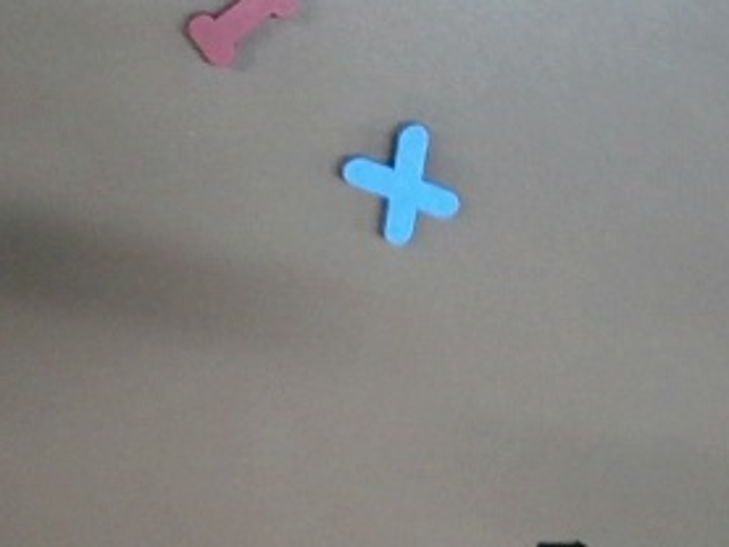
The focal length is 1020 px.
- the surface at x=598, y=14 to the surface at x=653, y=248 dist: 8 cm.
- measured depth of the surface at x=25, y=500: 36 cm.
- lens-to-surface at x=80, y=161 distance: 33 cm.
- real distance the surface at x=80, y=161 to the surface at x=553, y=166: 16 cm.
- the surface at x=598, y=14 distance to camera: 33 cm.
- the surface at x=653, y=248 observed depth: 36 cm.
